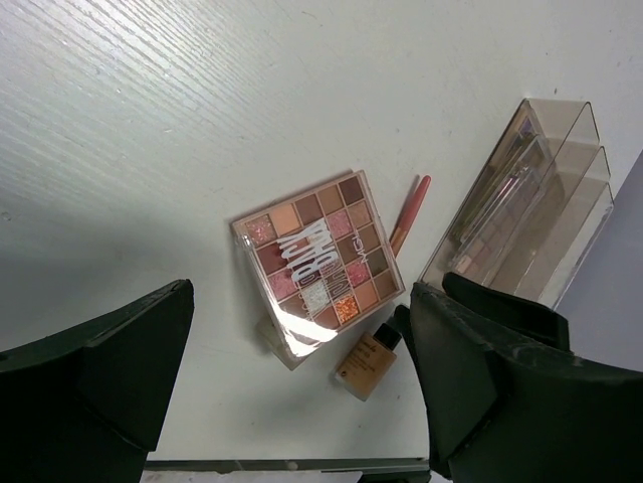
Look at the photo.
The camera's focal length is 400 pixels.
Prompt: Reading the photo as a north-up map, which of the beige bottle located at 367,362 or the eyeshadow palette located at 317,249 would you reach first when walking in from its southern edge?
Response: the beige bottle

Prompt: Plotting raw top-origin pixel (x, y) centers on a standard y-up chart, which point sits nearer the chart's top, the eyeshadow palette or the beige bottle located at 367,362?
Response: the beige bottle

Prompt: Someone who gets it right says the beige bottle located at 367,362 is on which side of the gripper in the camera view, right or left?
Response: right

